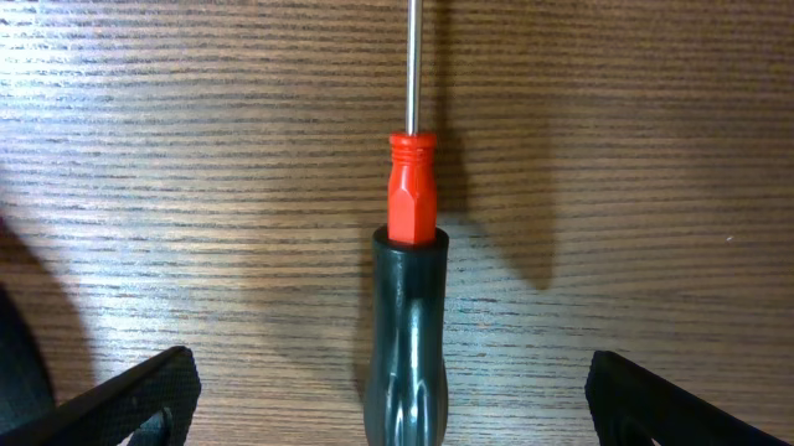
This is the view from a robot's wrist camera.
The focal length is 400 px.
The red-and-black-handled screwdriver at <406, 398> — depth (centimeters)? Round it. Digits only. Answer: 10
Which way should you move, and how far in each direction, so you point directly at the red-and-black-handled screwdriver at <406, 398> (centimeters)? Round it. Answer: 0 right, then 1 down
